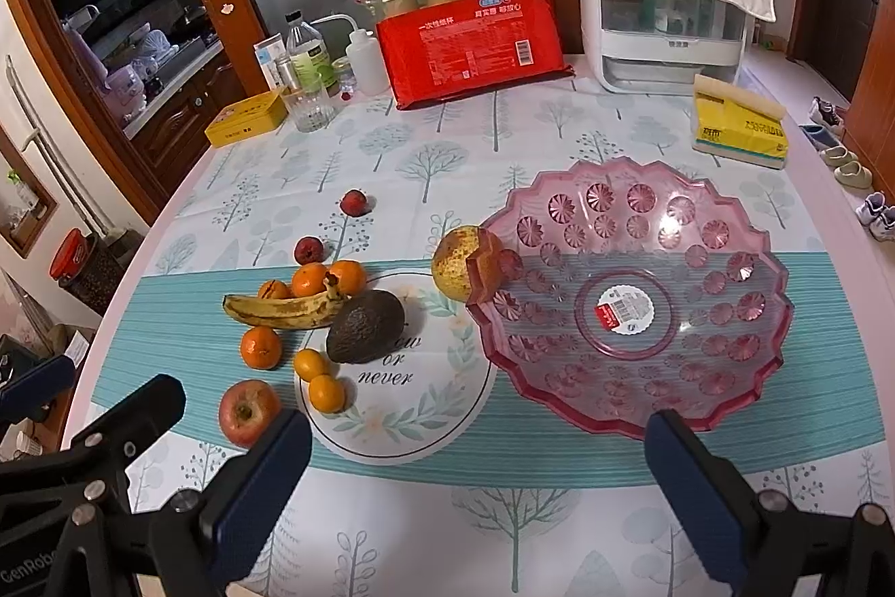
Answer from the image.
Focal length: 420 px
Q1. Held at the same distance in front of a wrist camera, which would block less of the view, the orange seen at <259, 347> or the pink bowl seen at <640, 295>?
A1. The orange.

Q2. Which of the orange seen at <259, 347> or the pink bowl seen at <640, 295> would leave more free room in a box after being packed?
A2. The orange.

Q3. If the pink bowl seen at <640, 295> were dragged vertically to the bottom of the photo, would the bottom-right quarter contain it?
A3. Yes.

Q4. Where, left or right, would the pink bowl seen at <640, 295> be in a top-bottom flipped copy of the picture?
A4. Right.

